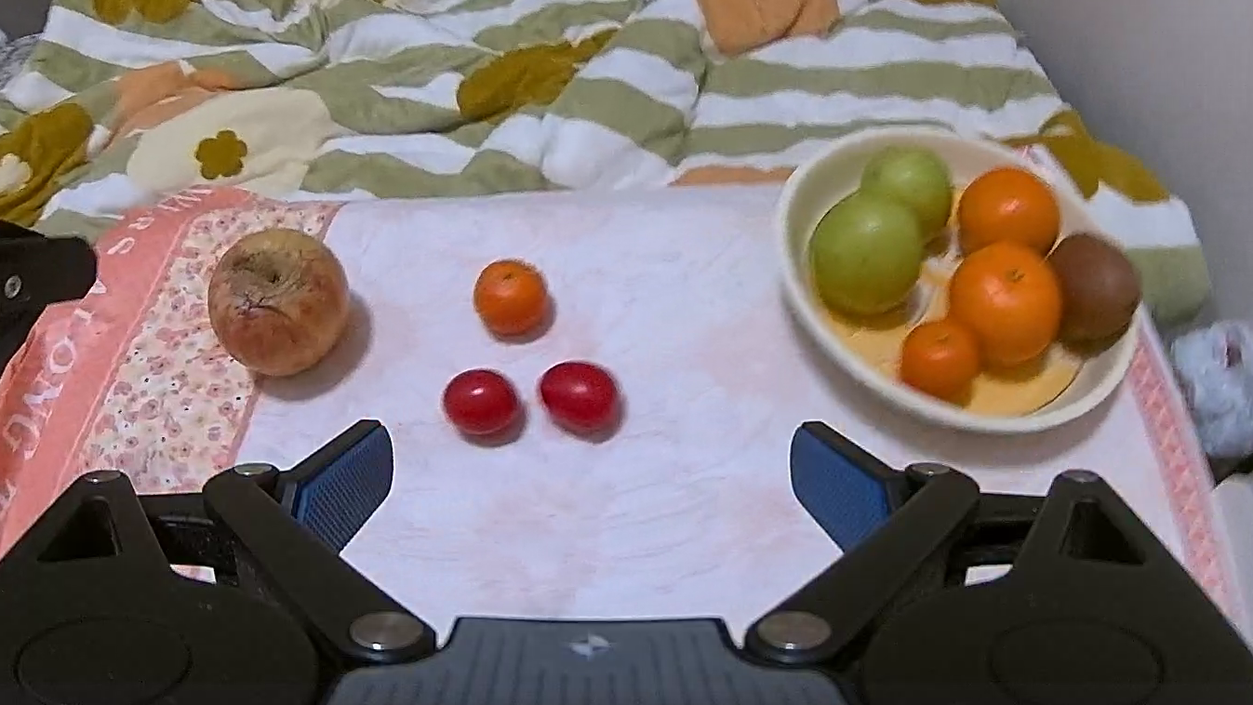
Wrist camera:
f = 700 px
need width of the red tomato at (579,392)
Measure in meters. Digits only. 0.033
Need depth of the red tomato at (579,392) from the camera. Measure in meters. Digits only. 0.288
